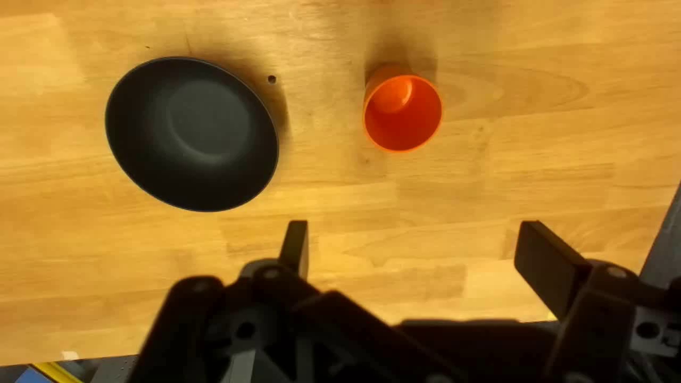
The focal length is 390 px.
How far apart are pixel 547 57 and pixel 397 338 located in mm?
446

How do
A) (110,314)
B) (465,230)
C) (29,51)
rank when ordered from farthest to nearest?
1. (110,314)
2. (465,230)
3. (29,51)

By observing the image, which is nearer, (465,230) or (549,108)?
(549,108)

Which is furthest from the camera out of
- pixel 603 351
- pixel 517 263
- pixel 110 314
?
pixel 110 314

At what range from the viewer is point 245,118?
0.451 meters

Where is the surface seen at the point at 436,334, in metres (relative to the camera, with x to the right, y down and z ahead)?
(0.022, 0.034, 0.092)

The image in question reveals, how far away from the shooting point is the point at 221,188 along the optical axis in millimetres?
466

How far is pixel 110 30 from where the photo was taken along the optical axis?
40.0cm

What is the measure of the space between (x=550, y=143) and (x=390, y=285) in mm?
303

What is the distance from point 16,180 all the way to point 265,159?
1.063 ft

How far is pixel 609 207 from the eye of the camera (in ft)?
1.775

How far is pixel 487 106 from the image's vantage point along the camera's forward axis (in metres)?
0.457

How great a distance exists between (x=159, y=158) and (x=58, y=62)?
0.139 metres

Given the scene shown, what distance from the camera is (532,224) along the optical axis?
15.0 cm

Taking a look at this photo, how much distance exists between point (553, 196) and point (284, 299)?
52.1cm

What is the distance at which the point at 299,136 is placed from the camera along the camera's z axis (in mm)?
469

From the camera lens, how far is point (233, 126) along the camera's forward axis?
45.5 centimetres

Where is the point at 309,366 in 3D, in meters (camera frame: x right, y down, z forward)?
(-0.008, 0.044, 0.098)

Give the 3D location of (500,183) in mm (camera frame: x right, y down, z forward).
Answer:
(209, -13, 514)

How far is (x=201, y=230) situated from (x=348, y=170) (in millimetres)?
221

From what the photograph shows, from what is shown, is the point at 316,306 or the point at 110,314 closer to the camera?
the point at 316,306

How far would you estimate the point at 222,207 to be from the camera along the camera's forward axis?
0.446 metres

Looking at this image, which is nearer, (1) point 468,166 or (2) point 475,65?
(2) point 475,65
